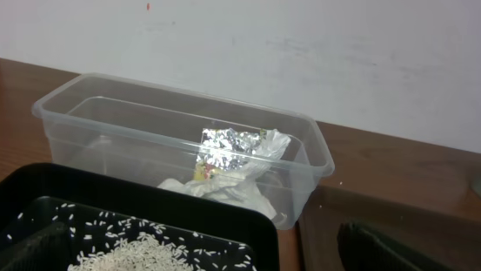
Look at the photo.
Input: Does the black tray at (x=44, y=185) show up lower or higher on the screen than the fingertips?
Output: higher
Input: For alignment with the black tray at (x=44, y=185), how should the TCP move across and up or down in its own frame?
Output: left: 179 mm; down: 113 mm
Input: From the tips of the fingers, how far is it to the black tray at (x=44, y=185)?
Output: 281 mm
